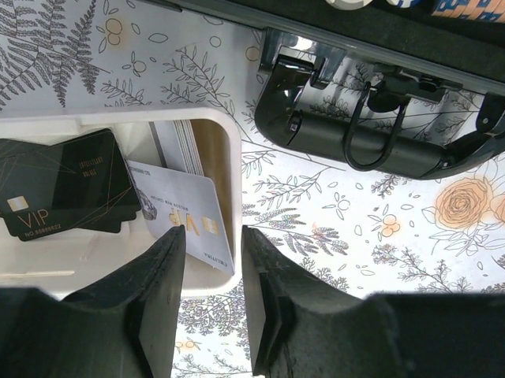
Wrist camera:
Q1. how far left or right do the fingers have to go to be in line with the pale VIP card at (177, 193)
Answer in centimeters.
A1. 2.0 centimeters to the left

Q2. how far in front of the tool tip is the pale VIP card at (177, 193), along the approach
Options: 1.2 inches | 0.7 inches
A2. 1.2 inches

